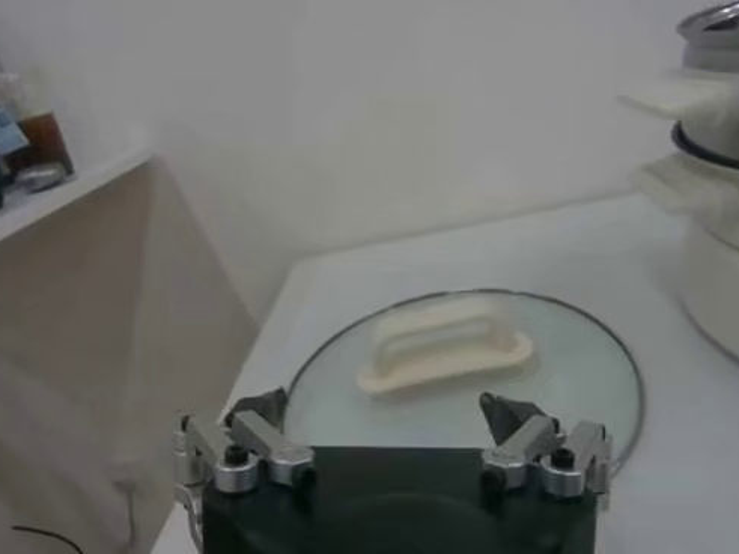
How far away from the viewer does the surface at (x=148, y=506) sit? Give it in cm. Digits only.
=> 102.5
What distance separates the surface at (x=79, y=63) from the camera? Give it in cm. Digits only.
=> 64.3
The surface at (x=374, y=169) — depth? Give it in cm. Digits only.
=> 66.4
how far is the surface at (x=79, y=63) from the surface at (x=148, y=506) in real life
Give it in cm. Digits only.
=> 85.4
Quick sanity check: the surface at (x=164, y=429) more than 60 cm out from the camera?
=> Yes
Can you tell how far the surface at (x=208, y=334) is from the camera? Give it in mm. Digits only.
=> 814
